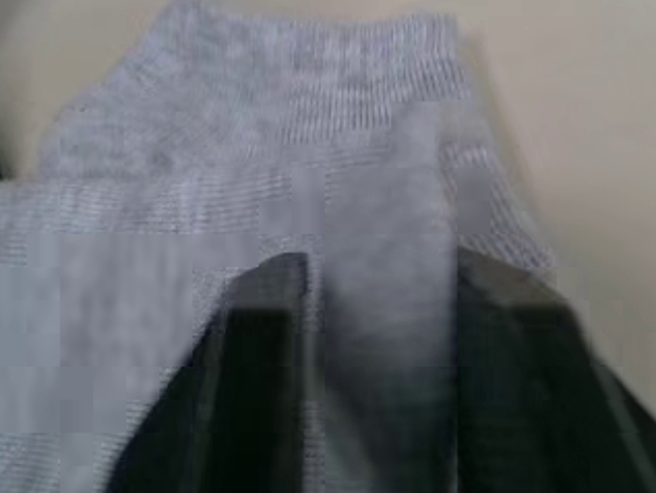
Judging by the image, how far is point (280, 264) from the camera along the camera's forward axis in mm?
80

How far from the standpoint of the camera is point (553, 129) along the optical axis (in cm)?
14.9

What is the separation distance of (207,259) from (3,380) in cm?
4.4

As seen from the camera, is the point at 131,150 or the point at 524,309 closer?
the point at 524,309

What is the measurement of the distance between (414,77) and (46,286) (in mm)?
78

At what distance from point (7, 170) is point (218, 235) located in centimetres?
8.0

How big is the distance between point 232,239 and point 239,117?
28mm

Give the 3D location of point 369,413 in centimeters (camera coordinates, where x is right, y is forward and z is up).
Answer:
(0.4, 8.8, -1.8)

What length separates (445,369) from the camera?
8.5 centimetres

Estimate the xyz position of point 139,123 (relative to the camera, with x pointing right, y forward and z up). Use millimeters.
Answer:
(-38, 161, 25)

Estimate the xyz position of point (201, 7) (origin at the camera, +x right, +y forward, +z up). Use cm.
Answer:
(-2.7, 17.1, 5.1)

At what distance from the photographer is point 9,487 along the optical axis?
13.6 cm

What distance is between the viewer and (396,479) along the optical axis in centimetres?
8.6

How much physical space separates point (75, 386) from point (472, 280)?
8.5 cm

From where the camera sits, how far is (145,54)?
0.557 ft

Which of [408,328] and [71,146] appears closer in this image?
[408,328]

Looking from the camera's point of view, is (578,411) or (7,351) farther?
(7,351)

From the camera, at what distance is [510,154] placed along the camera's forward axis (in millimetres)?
150

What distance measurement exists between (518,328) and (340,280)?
0.034 m

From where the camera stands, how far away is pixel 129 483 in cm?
6.8

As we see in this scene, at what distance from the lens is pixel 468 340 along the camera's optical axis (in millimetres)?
79
